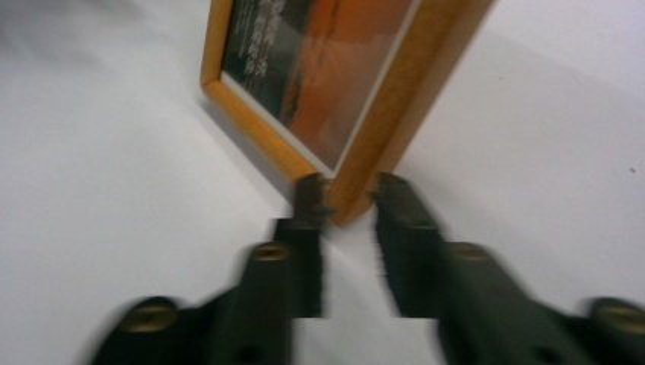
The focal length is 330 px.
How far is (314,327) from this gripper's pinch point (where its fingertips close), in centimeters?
5.2

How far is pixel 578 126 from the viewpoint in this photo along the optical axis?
0.19m

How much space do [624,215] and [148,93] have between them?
26.6cm

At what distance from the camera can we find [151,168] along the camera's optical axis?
6.81 inches

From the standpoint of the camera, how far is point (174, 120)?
7.62 inches

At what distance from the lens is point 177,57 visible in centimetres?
23.0

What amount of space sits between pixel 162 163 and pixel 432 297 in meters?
0.15

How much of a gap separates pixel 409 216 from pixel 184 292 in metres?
0.10

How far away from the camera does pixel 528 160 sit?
0.17 meters

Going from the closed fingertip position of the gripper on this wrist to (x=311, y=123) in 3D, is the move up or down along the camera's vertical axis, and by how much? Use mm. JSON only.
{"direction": "up", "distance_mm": 30}

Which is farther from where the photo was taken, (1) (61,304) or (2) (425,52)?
(1) (61,304)

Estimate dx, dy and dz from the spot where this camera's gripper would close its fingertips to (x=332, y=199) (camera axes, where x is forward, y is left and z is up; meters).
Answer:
(0.014, 0.005, 0.000)

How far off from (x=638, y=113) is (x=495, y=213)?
12.4 cm

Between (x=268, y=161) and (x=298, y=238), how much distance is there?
0.10 metres

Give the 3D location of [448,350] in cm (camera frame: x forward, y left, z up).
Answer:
(6.7, -2.6, -3.4)

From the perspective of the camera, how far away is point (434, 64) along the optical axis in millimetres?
95

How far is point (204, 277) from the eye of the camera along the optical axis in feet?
0.45

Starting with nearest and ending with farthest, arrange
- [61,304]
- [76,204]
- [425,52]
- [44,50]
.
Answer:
[425,52]
[61,304]
[76,204]
[44,50]

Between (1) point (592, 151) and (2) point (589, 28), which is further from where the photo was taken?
(2) point (589, 28)

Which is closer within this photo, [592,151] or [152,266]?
[152,266]

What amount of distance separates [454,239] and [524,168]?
0.06m

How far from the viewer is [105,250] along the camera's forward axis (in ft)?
0.48

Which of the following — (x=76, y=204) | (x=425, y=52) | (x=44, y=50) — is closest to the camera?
(x=425, y=52)

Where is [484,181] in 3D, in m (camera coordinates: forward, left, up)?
(0.164, -0.081, 0.000)

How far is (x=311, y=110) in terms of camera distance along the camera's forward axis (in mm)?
129

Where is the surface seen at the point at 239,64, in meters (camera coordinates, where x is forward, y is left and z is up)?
(0.170, 0.042, 0.060)

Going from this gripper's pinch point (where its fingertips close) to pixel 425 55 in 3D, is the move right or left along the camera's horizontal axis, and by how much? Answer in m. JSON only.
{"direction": "right", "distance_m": 0.020}
